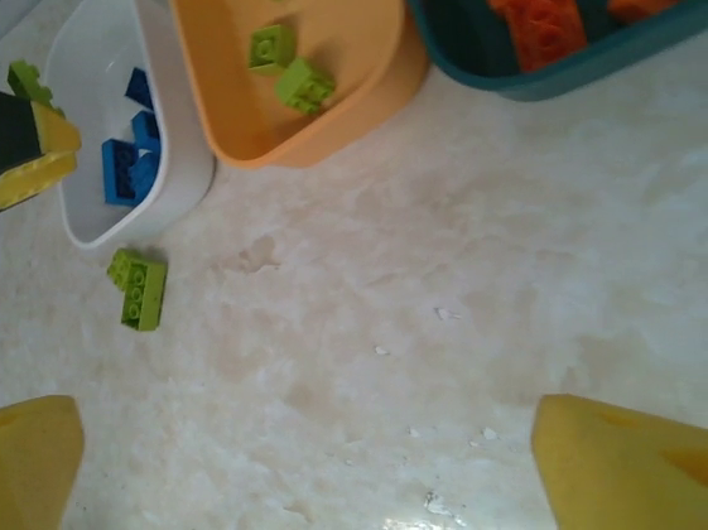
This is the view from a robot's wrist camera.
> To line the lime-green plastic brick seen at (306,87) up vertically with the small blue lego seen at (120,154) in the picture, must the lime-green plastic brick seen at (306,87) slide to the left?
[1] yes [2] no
1
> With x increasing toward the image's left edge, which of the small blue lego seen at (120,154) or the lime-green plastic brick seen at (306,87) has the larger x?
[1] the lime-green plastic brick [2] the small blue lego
2
